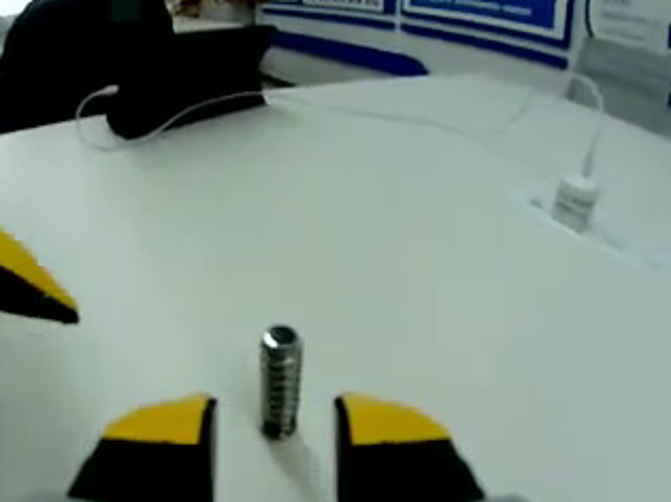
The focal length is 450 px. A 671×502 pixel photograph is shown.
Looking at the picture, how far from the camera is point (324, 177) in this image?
0.408m

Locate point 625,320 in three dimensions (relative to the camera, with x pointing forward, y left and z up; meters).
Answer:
(0.252, -0.194, -0.052)

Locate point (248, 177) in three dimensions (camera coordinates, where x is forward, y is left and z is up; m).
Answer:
(0.398, 0.079, 0.067)

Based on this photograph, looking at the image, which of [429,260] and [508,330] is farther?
[429,260]

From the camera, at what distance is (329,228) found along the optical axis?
0.331 m

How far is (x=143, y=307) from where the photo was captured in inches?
9.36

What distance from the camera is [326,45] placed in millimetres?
3262

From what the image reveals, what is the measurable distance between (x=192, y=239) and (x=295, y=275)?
8.2 centimetres

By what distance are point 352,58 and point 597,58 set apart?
6.462ft

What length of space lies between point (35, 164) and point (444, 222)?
41.3 centimetres

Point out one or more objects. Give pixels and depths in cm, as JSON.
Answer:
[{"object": "spring", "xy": [282, 383], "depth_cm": 15.9}]

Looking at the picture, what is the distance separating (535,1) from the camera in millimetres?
1807

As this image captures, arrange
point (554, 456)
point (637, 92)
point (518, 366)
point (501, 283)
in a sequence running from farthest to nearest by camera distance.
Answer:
point (637, 92) > point (501, 283) > point (518, 366) > point (554, 456)

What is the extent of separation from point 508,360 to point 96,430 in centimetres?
20.4

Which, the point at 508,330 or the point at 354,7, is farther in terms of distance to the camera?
the point at 354,7

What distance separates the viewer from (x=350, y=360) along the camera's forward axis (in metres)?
0.222

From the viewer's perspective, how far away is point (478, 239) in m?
0.332

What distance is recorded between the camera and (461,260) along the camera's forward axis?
30.6 centimetres
